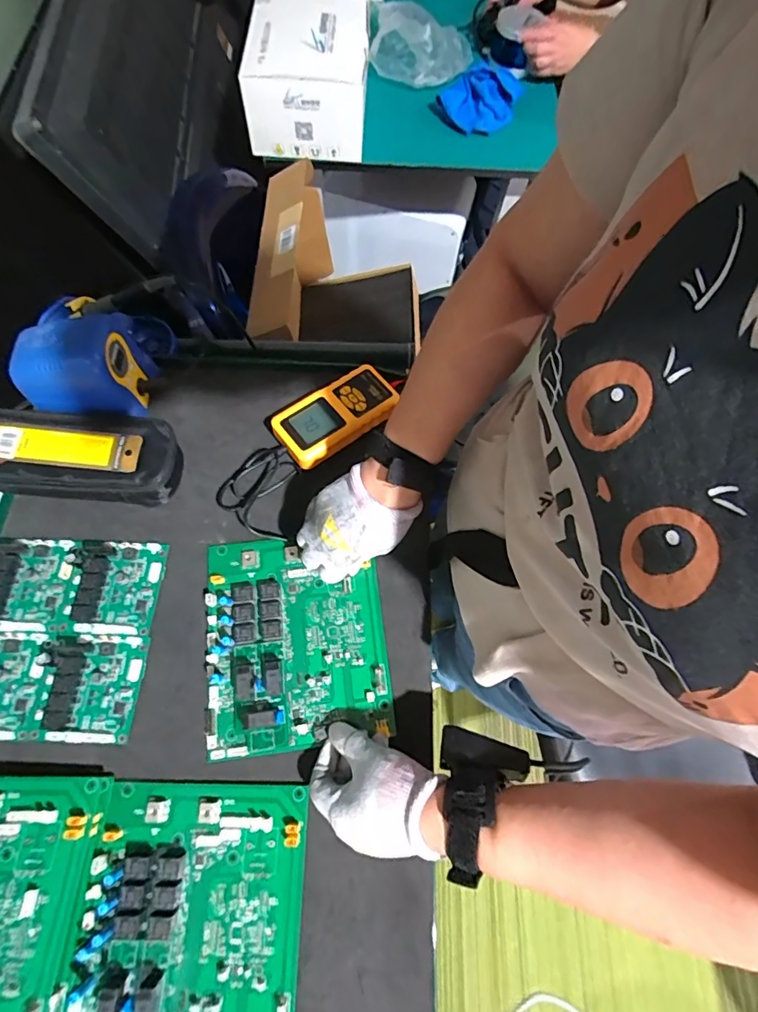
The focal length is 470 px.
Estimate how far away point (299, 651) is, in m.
0.45
